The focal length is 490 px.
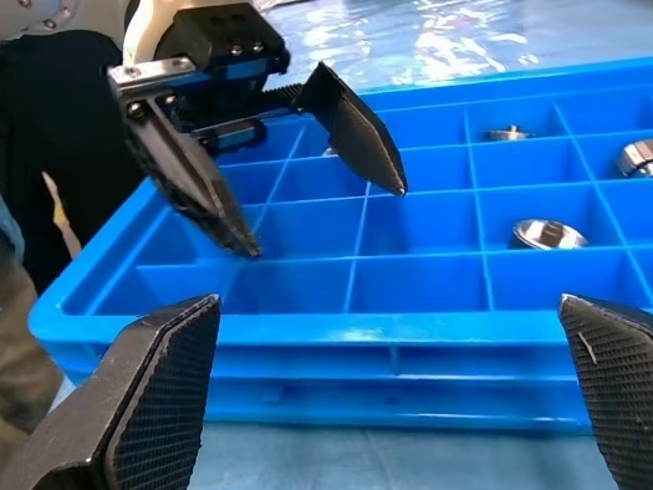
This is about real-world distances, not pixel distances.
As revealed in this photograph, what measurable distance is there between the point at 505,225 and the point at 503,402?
0.101 meters

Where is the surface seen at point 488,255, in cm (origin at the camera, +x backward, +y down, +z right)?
(-19.7, 0.4, 6.6)

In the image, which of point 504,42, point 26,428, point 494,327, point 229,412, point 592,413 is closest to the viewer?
point 592,413

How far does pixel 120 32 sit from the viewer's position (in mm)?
238

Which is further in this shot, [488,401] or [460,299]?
[460,299]

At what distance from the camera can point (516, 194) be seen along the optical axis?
0.233 meters

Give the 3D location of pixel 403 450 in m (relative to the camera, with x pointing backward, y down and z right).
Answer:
(-0.176, 0.076, 0.028)

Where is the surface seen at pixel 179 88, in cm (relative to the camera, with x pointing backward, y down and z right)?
(-19.1, -6.0, -5.7)

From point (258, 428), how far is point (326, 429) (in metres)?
0.028

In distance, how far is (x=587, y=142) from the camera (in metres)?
0.256

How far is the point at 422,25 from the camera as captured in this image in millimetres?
642

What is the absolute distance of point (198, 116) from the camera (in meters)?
0.213

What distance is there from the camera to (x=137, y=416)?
0.064 m

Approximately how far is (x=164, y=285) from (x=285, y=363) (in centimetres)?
9.7

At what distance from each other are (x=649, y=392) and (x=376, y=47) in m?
0.585

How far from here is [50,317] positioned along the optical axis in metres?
0.188

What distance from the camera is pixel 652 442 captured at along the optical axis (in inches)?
2.86

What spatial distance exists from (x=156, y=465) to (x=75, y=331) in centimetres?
12.9

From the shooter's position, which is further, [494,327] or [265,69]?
[265,69]

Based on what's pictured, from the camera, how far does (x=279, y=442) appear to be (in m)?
0.189

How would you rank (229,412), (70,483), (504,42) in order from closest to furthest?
(70,483), (229,412), (504,42)

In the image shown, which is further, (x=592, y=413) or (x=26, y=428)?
(x=26, y=428)

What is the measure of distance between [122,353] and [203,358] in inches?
0.87
